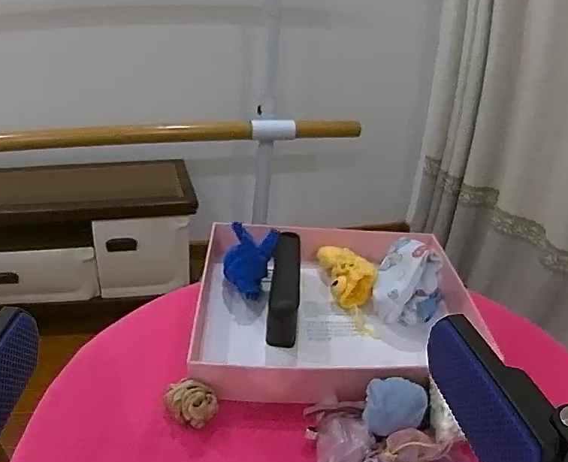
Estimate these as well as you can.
the surface at [466, 186] depth from viewpoint	1.63 m
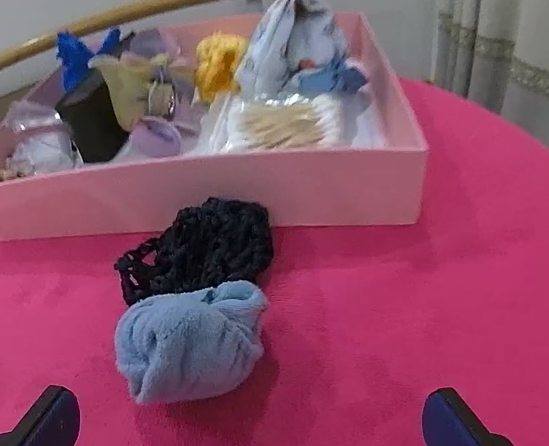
the surface at [357, 205] depth from viewpoint	0.21 m
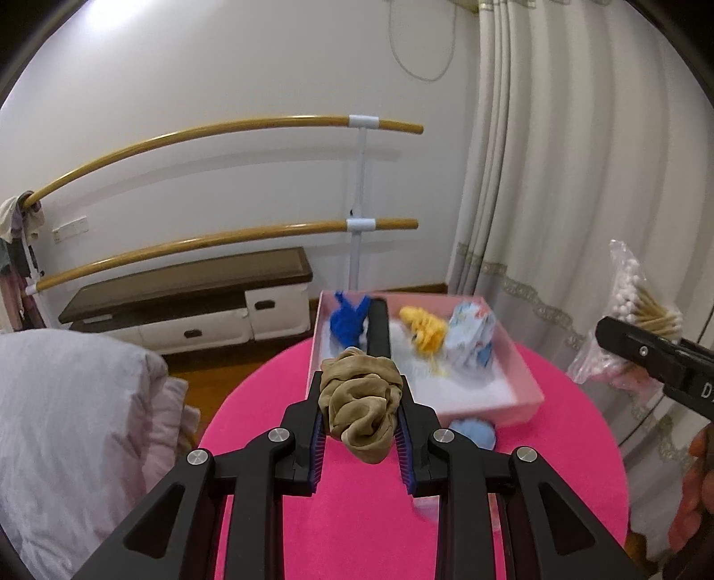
the surface at [131, 213] depth from viewpoint	1.08 m
